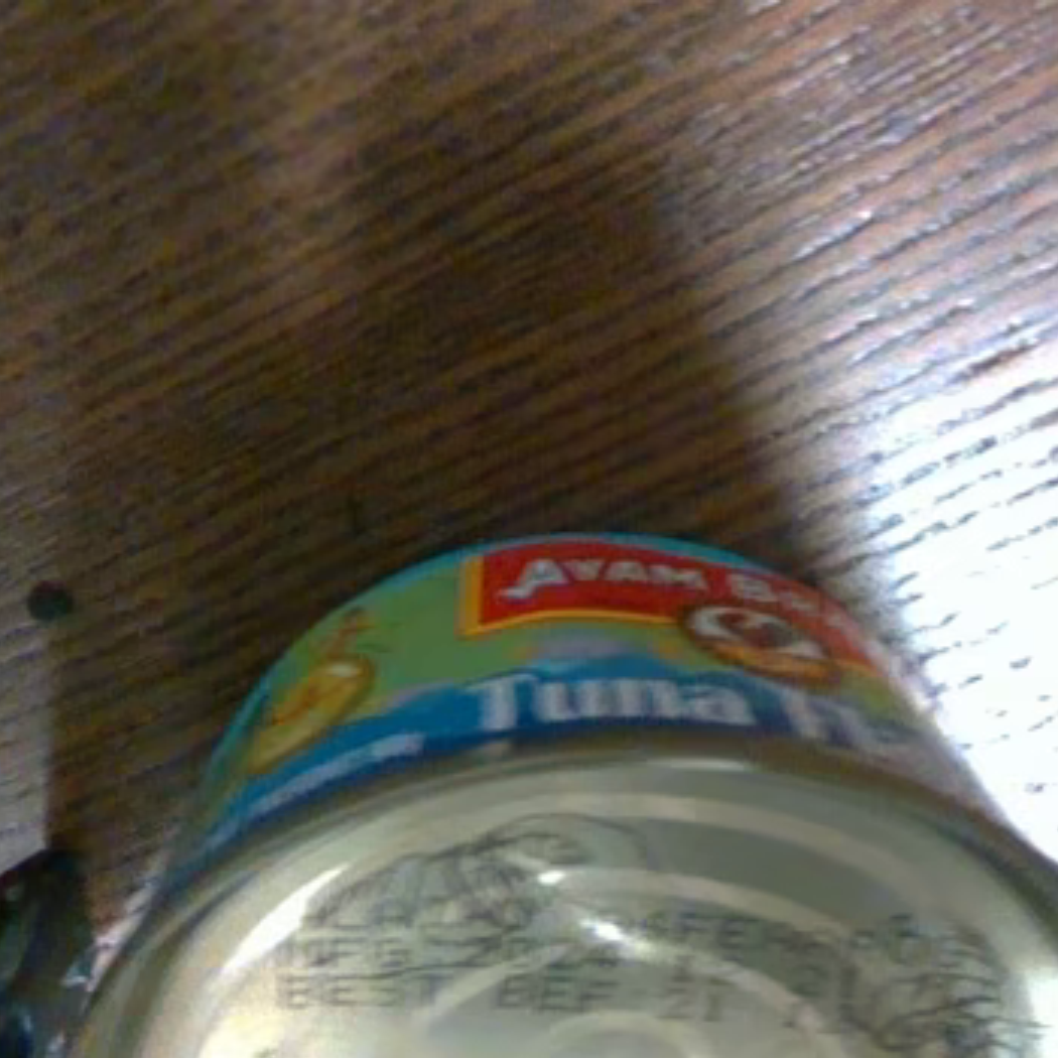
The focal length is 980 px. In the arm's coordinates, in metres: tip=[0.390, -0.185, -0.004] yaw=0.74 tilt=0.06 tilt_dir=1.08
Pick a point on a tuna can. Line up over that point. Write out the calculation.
Tuna can: pixel (600, 847)
Going straight down, the gripper lands at: (537, 867)
Error right in the picture ~ 0.002 m
Error up in the picture ~ 0.031 m
Picture right, in the arm's axes = (cos(yaw), sin(yaw)) = (cos(0.74), sin(0.74)) = (0.738, 0.674)
Picture up, in the arm's axes = (-sin(yaw), cos(yaw)) = (-0.674, 0.738)
Move = error right * picture right + error up * picture up = 0.002 * (0.738, 0.674) + 0.031 * (-0.674, 0.738) = (-0.019, 0.024) m
Target = tip + move = (0.390, -0.185) + (-0.019, 0.024) = (0.371, -0.161) m
Distance to move = sqrt((-0.019)**2 + 0.024**2) = 0.031 m
Lined up already (within 0.02 m)? 0.031 >= 0.02, so no
